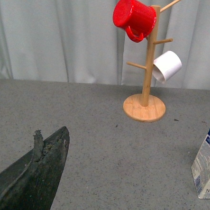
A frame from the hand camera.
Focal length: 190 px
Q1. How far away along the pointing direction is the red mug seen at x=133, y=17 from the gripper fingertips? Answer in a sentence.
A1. The forward distance from the fingertips along the gripper's pointing direction to the red mug seen at x=133, y=17 is 32.4 centimeters.

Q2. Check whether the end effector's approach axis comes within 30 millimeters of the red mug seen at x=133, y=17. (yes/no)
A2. yes

